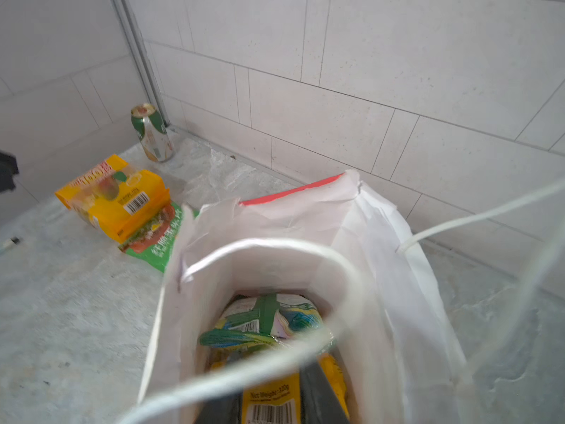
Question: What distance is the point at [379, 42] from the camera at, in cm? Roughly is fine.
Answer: 37 cm.

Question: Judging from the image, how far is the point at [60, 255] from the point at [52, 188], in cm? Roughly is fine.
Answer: Roughly 25 cm in a straight line.

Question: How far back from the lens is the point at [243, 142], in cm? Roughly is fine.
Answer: About 64 cm.

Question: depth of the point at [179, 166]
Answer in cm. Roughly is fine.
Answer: The point at [179, 166] sits about 60 cm away.

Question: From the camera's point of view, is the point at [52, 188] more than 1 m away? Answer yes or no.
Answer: No.

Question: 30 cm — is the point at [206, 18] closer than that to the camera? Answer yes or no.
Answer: No.

